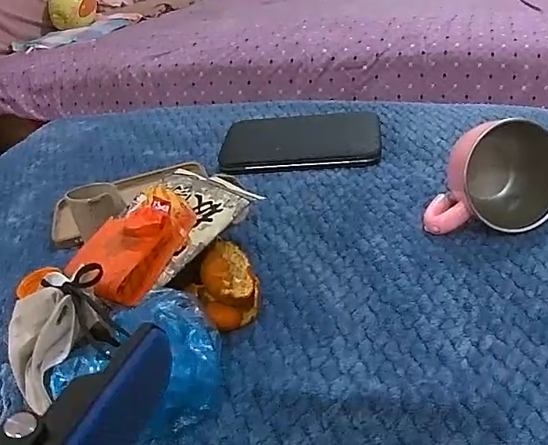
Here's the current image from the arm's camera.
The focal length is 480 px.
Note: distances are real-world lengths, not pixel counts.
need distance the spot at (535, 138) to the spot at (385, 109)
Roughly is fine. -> 22 cm
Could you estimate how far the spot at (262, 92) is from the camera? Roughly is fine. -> 109 cm
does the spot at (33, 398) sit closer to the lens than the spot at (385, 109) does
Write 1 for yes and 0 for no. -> 1
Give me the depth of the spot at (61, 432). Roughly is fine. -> 7 cm
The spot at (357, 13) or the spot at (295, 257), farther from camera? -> The spot at (357, 13)
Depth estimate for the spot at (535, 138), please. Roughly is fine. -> 29 cm
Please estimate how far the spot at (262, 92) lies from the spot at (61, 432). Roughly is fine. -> 107 cm
